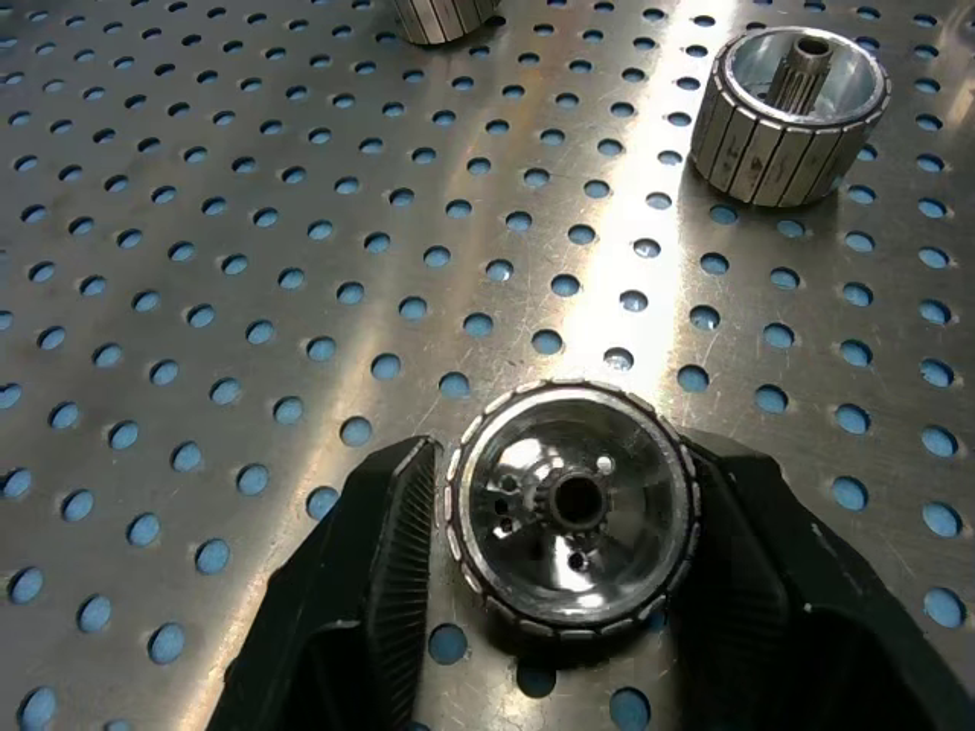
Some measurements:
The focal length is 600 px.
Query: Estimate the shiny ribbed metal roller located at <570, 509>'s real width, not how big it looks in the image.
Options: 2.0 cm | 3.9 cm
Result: 3.9 cm
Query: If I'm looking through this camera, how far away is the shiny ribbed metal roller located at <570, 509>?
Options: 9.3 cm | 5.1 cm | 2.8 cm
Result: 9.3 cm
